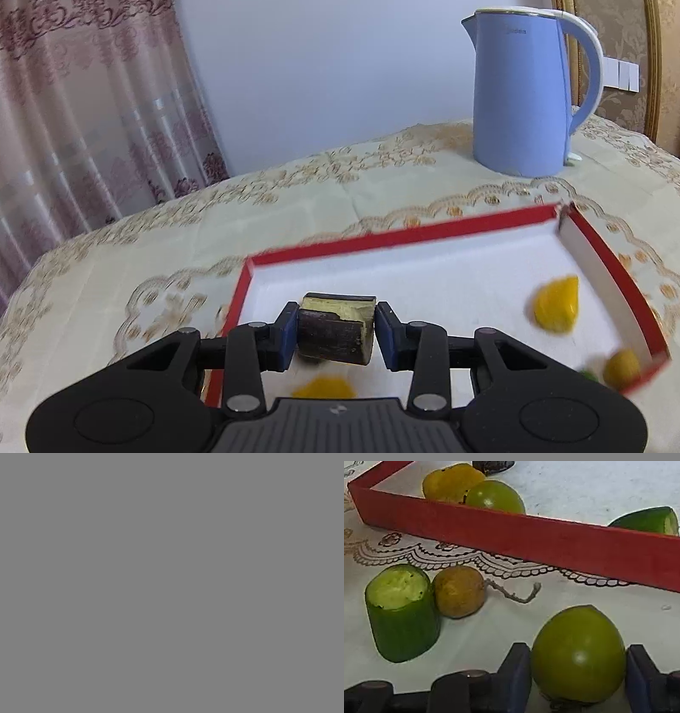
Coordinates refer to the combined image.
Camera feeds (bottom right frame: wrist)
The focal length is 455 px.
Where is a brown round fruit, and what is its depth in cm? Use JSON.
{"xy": [458, 591], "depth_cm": 20.3}
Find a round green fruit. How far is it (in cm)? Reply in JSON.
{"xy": [577, 652], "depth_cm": 13.0}
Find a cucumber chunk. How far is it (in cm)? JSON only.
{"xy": [402, 612], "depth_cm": 18.2}
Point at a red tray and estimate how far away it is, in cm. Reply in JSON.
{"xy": [591, 553], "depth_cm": 21.2}
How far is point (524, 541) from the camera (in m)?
0.23
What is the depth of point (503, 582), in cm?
23.2
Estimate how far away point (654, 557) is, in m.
0.20
